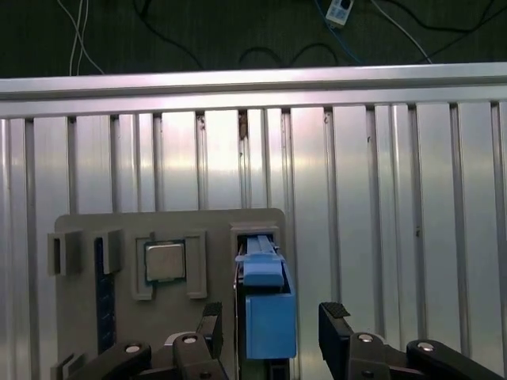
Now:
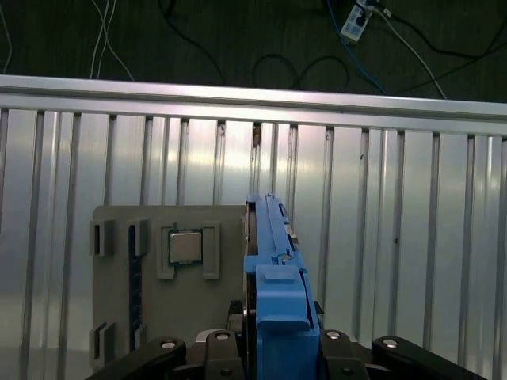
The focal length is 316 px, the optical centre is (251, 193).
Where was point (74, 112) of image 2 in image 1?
[25, 117]
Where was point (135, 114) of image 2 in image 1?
[96, 113]
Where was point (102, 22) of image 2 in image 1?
[76, 30]
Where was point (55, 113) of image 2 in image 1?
[2, 121]
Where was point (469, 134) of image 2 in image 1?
[492, 102]
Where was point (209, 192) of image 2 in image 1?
[193, 200]
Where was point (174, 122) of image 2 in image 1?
[144, 119]
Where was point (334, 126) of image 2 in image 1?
[333, 106]
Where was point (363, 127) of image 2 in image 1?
[367, 105]
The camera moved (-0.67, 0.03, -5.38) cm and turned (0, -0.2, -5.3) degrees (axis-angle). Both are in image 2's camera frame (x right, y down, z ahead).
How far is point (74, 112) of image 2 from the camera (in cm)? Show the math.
Same point in image 1: (25, 117)
Lens distortion: small
Corrected for the turn = (25, 117) rotated by (0, 0.2, 5.3) degrees = (35, 97)
Shift in x = 35 − 74 = -39 px
Pixels from centre = 35 − 251 = -216 px
Depth = (focal length × move right − pixels from centre × move ahead) ÷ shift = (316 × (-0.67) − (-216) × (-5.38)) ÷ (-39) = (-211.72 − 1162.08) ÷ (-39) = -1373.8 ÷ (-39) = 35.2 cm
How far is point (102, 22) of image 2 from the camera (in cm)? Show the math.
Same point in image 1: (76, 30)
Lens distortion: small
Corrected for the turn = (76, 30) rotated by (0, 0.2, 5.3) degrees = (93, 15)
Shift in x = 93 − 102 = -9 px, too small to triangulate
Depth by eye ≈ 120.8 cm
